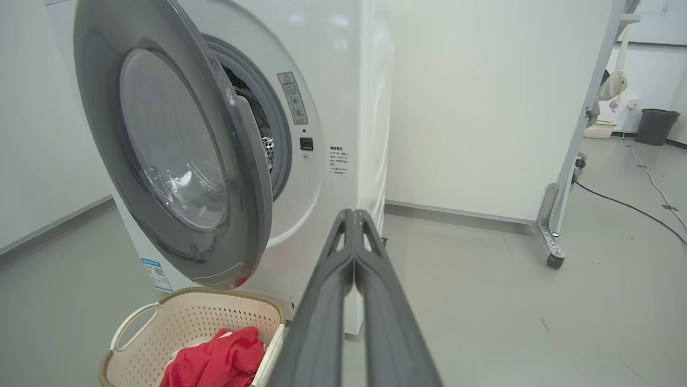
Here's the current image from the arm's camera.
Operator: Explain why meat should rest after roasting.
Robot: Resting lets the juices settle back through the meat, so less is lost when it is carved.
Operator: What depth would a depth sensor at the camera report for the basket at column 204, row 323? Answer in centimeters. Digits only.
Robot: 57.5
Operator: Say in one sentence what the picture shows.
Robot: A robot gripper faces an open front-loading washing machine with a laundry basket of red fabric on the floor beside it.
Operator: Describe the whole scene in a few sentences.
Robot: A white front-loading washing machine stands with its round grey-rimmed door open, and a cream perforated basket holding red fabric sits on the floor below it. Grey gripper fingers reach in from the bottom of the view. Pale walls and a smooth grey-green floor surround them, with a dark bin and some cables off to the right.
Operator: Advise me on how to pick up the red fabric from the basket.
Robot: Pinch a raised fold near the top of the fabric and lift it slowly so it doesn't snag on the basket's rim.
